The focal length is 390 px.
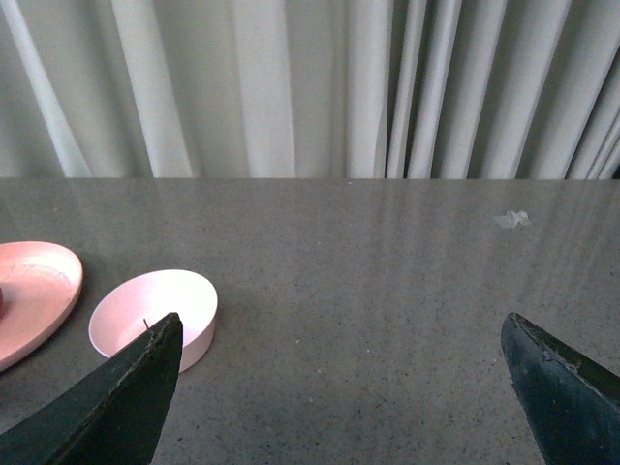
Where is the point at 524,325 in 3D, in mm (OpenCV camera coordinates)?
(51, 21, 92)

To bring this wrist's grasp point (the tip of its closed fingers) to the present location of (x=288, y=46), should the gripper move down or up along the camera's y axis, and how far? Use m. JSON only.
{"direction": "up", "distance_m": 0.312}

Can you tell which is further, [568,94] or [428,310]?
[568,94]

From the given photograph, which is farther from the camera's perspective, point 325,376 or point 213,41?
point 213,41

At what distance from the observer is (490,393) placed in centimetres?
34.3

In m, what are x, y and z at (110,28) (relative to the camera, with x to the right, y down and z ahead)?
(-0.311, -0.326, 0.596)

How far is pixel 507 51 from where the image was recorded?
586 millimetres

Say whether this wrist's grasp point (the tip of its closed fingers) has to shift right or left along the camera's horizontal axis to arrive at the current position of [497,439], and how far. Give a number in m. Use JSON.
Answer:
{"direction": "right", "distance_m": 0.143}

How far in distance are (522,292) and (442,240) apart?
0.414 ft

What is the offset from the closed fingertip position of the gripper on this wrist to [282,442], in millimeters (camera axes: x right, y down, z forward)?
(-30, 142, 207)

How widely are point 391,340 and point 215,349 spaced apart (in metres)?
0.178

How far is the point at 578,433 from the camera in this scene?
7.5 cm

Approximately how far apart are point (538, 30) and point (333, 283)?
47.3cm

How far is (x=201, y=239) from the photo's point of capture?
1.798 ft

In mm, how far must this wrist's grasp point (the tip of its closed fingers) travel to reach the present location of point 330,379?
278

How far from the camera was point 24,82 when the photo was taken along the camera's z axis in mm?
642

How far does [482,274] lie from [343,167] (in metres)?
0.334

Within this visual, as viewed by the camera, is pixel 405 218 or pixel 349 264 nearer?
pixel 349 264

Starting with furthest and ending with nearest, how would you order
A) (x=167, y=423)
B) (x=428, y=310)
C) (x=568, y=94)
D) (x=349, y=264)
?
(x=568, y=94) → (x=349, y=264) → (x=428, y=310) → (x=167, y=423)

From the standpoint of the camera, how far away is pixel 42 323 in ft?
1.342

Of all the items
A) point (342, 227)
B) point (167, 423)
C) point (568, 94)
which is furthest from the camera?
point (568, 94)

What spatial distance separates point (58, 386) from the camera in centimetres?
35.0

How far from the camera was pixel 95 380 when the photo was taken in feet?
0.238

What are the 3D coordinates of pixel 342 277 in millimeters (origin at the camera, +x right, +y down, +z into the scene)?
(39, 50, 476)

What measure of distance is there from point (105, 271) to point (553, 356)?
514mm

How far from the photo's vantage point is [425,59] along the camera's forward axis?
23.20 inches

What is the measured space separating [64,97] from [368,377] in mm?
645
